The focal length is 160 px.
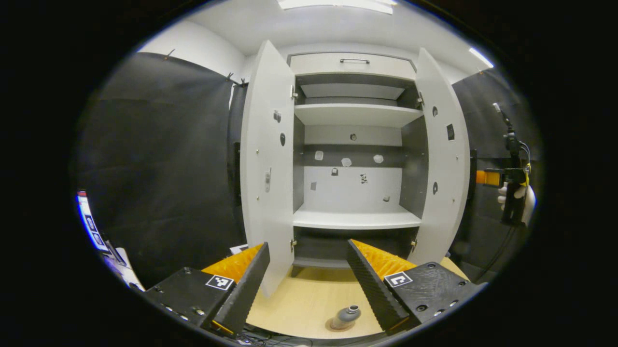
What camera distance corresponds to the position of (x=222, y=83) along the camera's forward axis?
77.8cm

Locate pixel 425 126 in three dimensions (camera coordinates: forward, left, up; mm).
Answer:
(383, -395, 186)

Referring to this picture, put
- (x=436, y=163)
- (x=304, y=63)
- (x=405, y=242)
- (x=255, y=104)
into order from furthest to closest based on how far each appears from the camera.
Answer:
(x=405, y=242)
(x=304, y=63)
(x=436, y=163)
(x=255, y=104)

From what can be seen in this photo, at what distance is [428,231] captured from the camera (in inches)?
13.27

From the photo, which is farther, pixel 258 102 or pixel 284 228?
pixel 284 228

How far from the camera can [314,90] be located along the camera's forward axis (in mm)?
597

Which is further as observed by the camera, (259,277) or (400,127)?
(400,127)

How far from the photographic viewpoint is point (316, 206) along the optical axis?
71.9 centimetres

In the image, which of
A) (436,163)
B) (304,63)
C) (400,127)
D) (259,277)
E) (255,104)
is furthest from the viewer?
(400,127)

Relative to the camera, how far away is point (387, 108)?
16.66 inches

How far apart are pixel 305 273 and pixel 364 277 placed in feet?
2.06

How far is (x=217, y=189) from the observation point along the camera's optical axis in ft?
2.91

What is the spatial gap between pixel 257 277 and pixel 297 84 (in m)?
0.64

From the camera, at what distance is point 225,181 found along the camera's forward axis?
94.5cm

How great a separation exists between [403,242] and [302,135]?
708 mm

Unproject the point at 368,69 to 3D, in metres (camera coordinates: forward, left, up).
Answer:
(0.382, -0.209, 0.421)

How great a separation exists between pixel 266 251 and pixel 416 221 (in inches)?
19.91

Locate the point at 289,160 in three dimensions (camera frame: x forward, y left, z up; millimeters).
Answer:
(443, 54, 50)

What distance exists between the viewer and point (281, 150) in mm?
378

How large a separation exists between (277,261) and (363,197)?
0.52m

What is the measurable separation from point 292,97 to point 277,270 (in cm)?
58.9

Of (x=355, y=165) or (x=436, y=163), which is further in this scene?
(x=355, y=165)

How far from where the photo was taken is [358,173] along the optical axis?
70.0 centimetres
